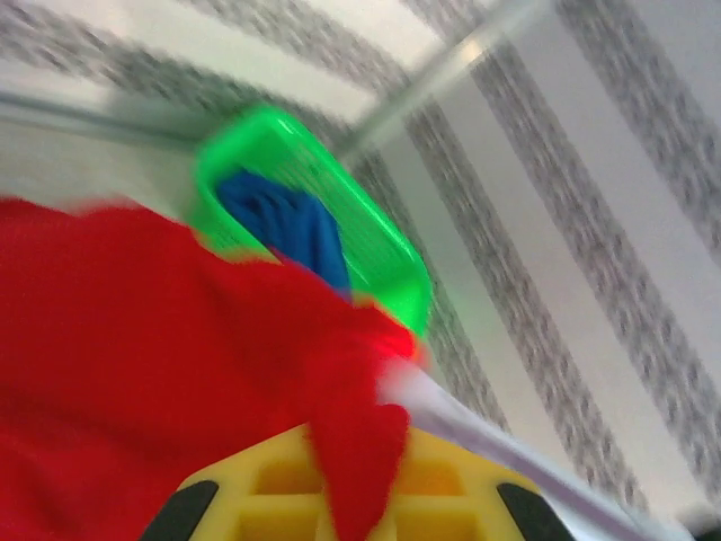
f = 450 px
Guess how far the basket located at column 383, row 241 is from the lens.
Approximately 0.722 m.
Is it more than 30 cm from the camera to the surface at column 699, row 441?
Yes.
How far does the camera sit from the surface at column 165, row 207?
The surface at column 165, row 207 sits about 0.533 m away.
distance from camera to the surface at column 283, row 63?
0.587 m.
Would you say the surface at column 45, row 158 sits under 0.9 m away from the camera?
Yes.
